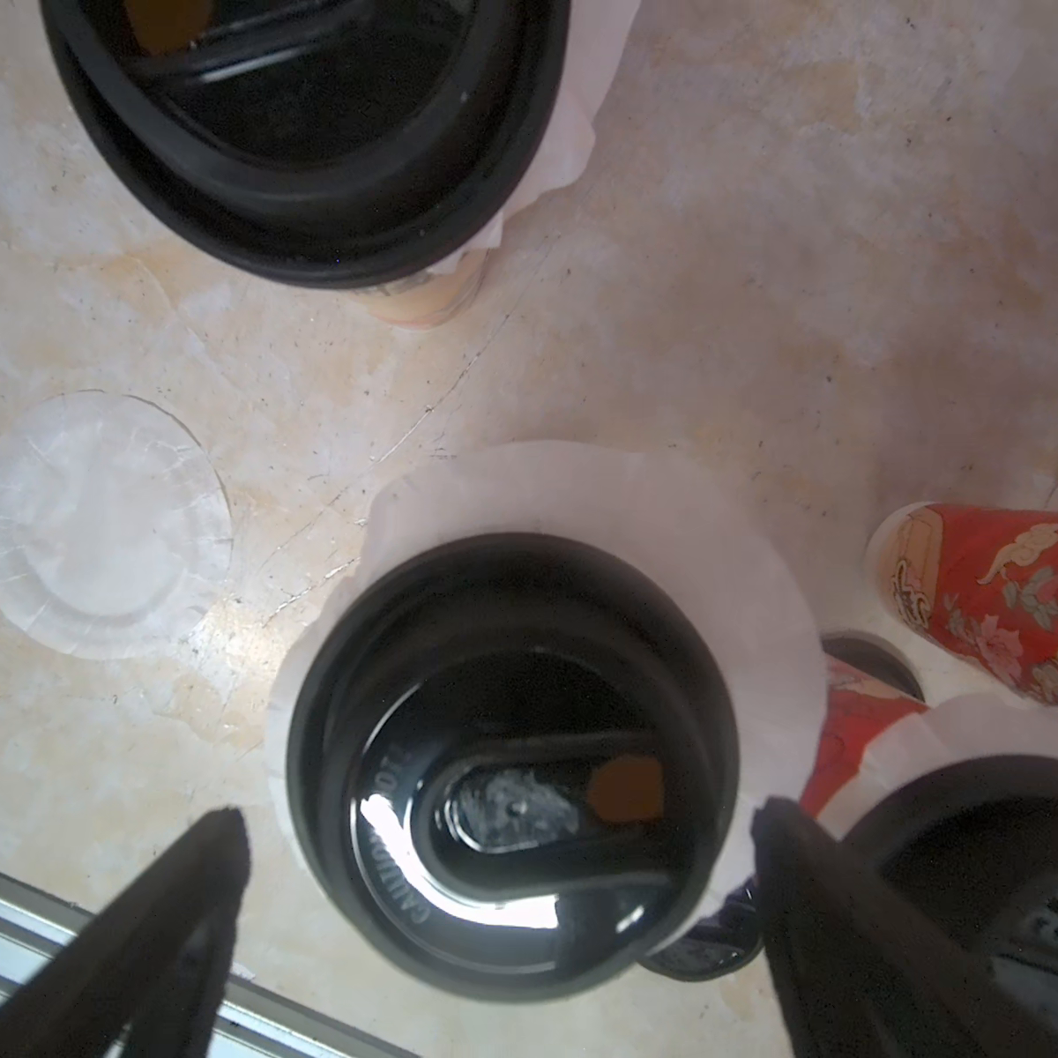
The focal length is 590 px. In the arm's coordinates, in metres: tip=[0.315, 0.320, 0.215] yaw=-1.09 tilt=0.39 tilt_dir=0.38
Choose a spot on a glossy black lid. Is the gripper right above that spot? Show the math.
Glossy black lid: pixel (513, 759)
Where the gripper would land: (494, 816)
Offset right in the image ≈ 0.003 m
Offset up in the image ≈ 0.011 m
Image right, in the arm's axes = (cos(yaw), sin(yaw)) = (cos(-1.09), sin(-1.09)) = (0.462, -0.887)
Image up, in the arm's axes = (-sin(yaw), cos(yaw)) = (0.887, 0.462)
Move = offset right * image right + offset up * image up = 0.003 * (0.462, -0.887) + 0.011 * (0.887, 0.462) = (0.011, 0.002) m
New position = tip + move = (0.315, 0.320) + (0.011, 0.002) = (0.326, 0.322) m
Distance to move = sqrt(0.011^2 + 0.002^2) = 0.011 m
Lined up (within 0.02 m)? 0.011 < 0.02, so yes
